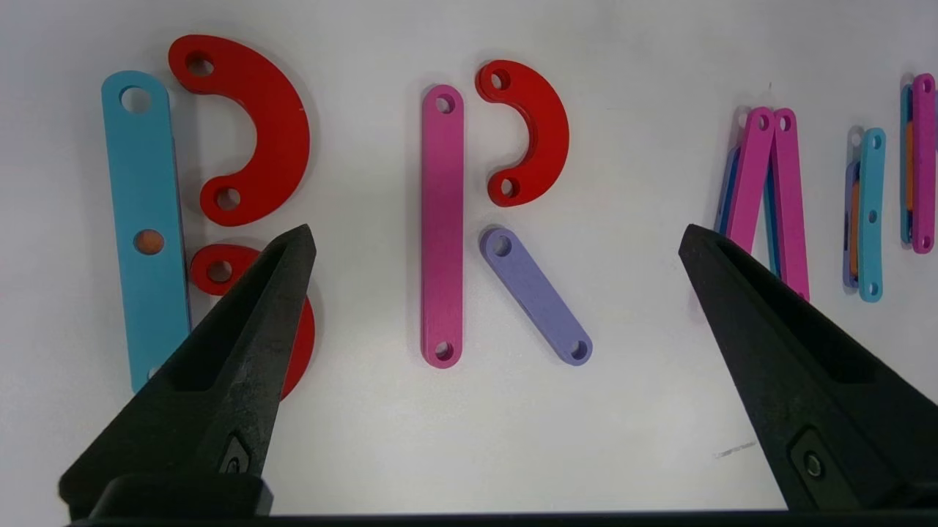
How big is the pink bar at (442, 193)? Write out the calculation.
Physical span: about 12.9 cm
Endpoints: (442, 85), (442, 367)
Apparent span = 367 - 85 = 282 px
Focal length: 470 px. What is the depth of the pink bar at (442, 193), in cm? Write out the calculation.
Depth = focal length * physical span / apparent span = 470 * 12.9 / 282 = 21.5 cm
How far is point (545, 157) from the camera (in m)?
0.233
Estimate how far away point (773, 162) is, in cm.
28.7
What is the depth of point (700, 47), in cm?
27.4
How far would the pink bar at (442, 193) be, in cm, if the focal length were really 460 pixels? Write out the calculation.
Depth = focal length * physical span / apparent span = 460 * 12.9 / 282 = 21.0 cm
